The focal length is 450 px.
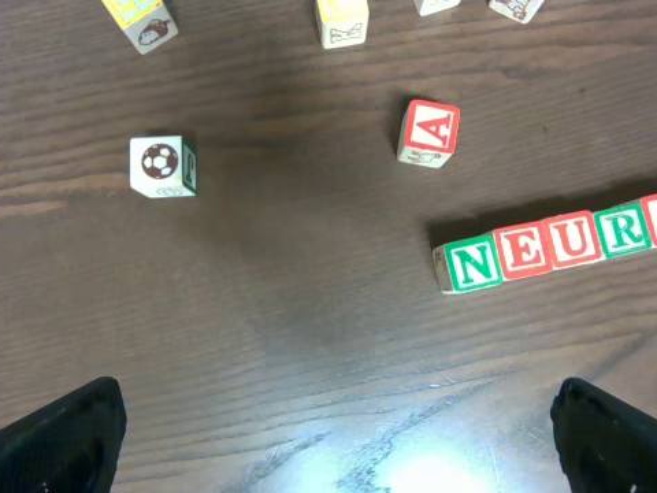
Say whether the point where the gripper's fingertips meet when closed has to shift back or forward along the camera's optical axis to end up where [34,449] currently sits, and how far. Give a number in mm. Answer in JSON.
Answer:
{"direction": "back", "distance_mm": 22}

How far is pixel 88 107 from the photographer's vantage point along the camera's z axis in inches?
11.49

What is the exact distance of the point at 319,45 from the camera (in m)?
0.297

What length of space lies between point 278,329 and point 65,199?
6.31 inches

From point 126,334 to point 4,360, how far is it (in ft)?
0.250

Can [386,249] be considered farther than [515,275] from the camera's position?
Yes

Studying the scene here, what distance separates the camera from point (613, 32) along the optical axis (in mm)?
299

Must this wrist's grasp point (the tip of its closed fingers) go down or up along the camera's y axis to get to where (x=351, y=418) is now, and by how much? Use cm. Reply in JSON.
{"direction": "down", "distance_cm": 7.1}

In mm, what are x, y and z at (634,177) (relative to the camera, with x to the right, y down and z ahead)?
(201, -46, 287)

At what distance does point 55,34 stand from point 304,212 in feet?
0.680

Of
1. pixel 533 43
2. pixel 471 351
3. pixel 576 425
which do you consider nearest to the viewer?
pixel 576 425

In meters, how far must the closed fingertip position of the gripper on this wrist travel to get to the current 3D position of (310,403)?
0.187

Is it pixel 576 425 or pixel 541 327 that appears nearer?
pixel 576 425

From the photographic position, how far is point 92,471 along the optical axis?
0.289 feet

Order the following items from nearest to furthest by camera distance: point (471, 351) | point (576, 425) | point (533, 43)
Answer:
point (576, 425), point (471, 351), point (533, 43)

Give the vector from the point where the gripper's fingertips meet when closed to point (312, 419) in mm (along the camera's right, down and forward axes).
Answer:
(-10, 71, 175)

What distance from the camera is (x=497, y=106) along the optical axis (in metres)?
0.293

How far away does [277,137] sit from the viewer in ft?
0.951

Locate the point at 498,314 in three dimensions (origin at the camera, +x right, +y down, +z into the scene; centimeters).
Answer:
(10.7, 4.3, 27.7)

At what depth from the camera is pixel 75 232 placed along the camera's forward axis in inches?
11.12

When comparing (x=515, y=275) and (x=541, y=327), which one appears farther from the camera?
(x=541, y=327)

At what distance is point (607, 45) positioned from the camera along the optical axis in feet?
0.978

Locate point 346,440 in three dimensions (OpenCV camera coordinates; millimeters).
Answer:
(11, 118, 269)

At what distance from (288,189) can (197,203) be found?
0.058 metres

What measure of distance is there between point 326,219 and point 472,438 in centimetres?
16.2

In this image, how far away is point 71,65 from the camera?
29.5 cm

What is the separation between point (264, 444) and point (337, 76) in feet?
0.782
